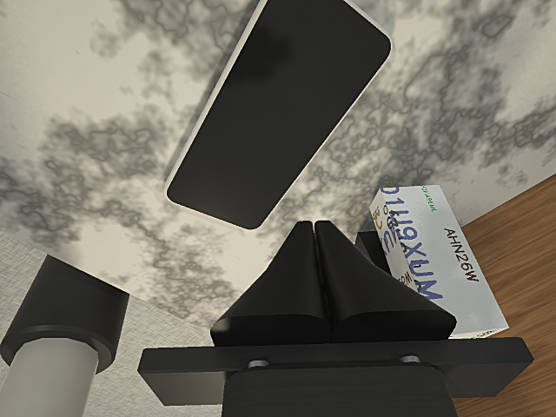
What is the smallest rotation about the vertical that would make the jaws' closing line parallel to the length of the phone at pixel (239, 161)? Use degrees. About 55 deg.
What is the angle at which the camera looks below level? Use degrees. About 51 deg.
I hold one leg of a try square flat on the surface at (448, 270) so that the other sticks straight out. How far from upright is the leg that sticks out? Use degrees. About 72 deg.
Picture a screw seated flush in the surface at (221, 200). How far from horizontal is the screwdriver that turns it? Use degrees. About 90 deg.
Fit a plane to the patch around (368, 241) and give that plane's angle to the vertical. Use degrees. About 0 deg.
